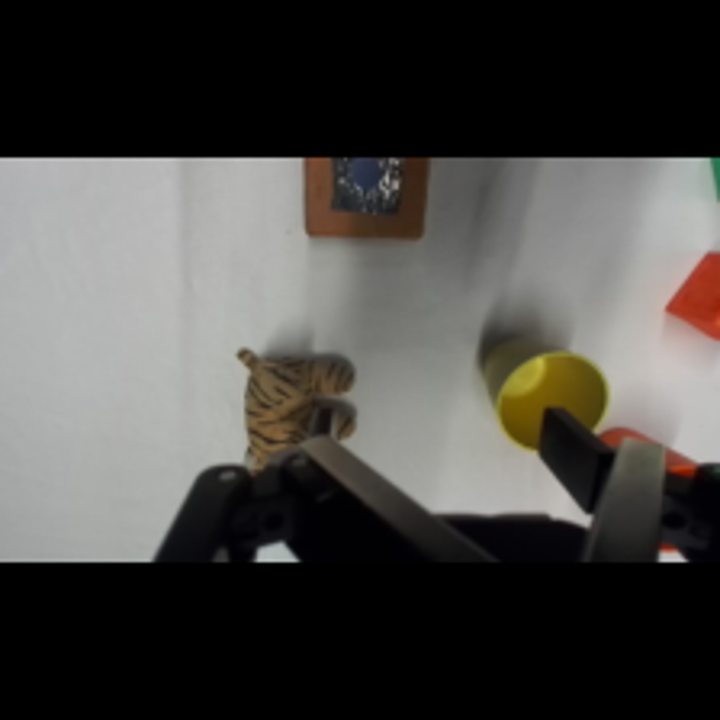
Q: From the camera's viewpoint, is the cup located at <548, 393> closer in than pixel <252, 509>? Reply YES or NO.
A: NO
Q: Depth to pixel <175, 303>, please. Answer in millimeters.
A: 343
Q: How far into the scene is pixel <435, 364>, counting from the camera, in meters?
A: 0.355
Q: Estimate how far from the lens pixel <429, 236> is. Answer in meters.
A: 0.323
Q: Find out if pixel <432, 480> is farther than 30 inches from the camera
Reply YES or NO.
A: NO
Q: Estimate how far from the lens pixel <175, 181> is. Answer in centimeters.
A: 31.4
